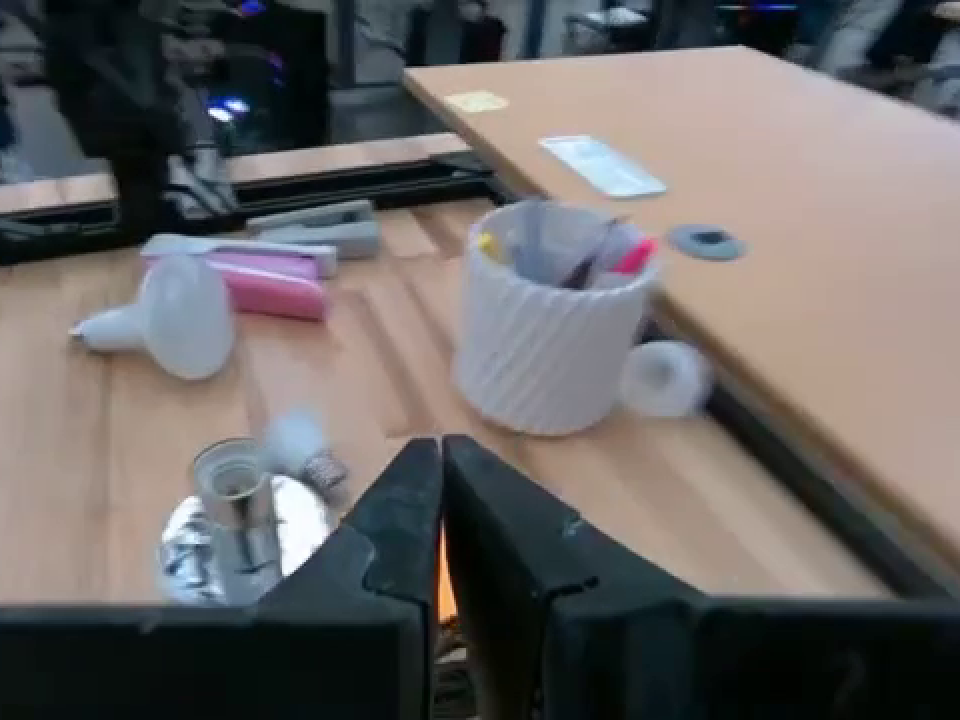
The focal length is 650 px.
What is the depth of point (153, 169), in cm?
59.5
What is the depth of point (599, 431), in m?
0.452
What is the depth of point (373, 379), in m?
0.490
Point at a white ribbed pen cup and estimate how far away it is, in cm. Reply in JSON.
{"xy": [543, 333], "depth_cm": 38.5}
